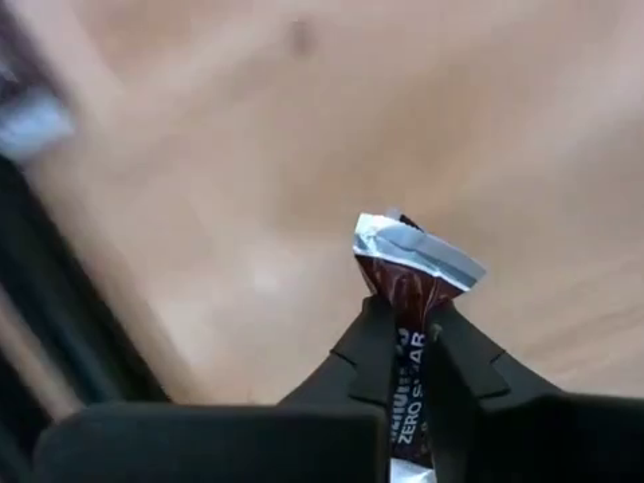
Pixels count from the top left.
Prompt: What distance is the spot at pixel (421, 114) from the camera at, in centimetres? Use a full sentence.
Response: In this image, the depth of the spot at pixel (421, 114) is roughly 13.9 cm.

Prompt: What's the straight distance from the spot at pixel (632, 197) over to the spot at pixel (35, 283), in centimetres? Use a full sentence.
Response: The distance from the spot at pixel (632, 197) to the spot at pixel (35, 283) is 21.0 cm.

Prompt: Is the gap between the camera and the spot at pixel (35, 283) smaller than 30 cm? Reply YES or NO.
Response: YES

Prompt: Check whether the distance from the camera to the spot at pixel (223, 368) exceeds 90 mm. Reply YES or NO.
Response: YES

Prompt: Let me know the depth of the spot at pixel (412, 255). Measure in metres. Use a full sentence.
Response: From the lens, the spot at pixel (412, 255) is about 0.096 m away.

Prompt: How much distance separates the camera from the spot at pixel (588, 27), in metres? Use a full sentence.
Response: In camera coordinates, the spot at pixel (588, 27) has a depth of 0.124 m.

